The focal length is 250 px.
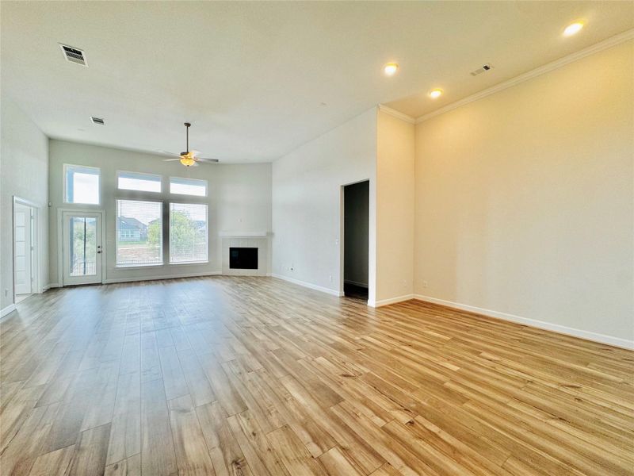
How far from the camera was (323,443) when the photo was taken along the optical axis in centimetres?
157

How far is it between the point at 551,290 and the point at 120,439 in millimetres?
5017

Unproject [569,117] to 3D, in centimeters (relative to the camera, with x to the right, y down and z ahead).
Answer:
(347, -165, 338)

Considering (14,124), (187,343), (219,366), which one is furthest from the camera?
(14,124)

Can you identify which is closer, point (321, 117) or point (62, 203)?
point (321, 117)

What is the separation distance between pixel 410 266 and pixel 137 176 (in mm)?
8094

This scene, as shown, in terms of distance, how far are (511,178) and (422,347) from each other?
308cm

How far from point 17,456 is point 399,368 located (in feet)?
9.20

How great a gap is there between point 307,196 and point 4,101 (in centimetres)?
567

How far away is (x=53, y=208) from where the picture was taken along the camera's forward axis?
6355mm

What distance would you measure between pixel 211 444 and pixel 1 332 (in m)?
4.09

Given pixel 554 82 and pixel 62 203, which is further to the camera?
pixel 62 203

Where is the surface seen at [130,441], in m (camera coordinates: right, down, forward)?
(-1.20, 1.31, 1.58)

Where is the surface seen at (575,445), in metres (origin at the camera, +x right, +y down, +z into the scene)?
(1.65, 1.32, 1.57)

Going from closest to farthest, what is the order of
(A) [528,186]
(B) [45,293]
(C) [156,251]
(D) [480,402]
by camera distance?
(D) [480,402] → (A) [528,186] → (B) [45,293] → (C) [156,251]

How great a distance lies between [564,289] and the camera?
3.39m

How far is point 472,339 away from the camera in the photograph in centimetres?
317

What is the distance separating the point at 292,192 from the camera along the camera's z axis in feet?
23.6

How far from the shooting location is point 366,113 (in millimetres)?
4809

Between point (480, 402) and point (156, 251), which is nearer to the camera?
point (480, 402)

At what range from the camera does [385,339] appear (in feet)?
10.4

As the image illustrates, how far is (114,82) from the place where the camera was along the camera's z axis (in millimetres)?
3906

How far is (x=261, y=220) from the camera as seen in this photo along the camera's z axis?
8.49 m
